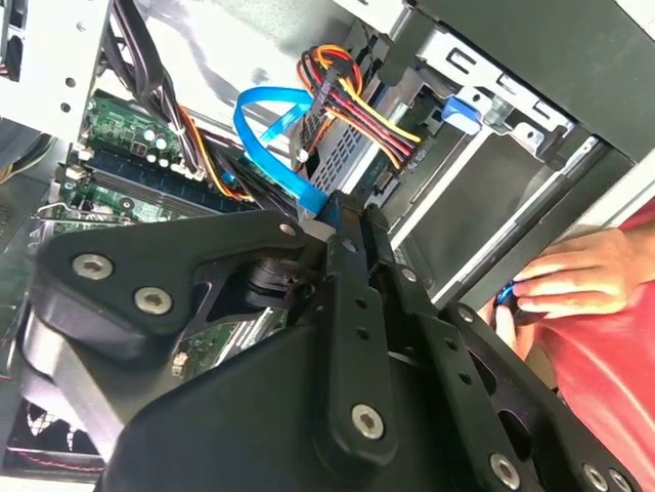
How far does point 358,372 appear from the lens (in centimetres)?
7.1

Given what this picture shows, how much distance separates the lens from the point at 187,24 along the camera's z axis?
277 mm

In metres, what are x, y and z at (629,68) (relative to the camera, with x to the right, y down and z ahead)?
(0.118, -0.068, 0.156)

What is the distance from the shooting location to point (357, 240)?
0.410ft

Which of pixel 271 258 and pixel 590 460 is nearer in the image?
pixel 590 460

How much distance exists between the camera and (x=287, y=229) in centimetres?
11.2

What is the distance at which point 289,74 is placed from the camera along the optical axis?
0.306m

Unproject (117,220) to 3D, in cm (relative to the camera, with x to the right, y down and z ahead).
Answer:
(-17.7, -2.0, 34.4)

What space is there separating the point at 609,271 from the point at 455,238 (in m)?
0.252

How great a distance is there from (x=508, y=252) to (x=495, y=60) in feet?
0.329

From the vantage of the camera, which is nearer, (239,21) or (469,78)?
(469,78)

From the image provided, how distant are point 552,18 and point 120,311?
162 millimetres

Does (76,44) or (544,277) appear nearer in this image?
(76,44)

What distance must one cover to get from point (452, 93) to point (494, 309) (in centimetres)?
35.4

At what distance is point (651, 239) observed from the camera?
1.465ft

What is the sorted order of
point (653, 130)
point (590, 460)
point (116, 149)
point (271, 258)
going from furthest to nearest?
point (116, 149)
point (653, 130)
point (271, 258)
point (590, 460)

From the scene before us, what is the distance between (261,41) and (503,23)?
198 millimetres

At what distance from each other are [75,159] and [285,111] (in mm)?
158

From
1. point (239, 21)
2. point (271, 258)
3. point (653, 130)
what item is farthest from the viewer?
point (239, 21)

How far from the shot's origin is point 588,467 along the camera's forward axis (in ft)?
0.255

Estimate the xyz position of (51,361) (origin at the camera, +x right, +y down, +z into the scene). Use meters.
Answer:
(-0.046, 0.020, 0.068)

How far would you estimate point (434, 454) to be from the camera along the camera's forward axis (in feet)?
0.231

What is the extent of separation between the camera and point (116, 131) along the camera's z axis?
298 millimetres
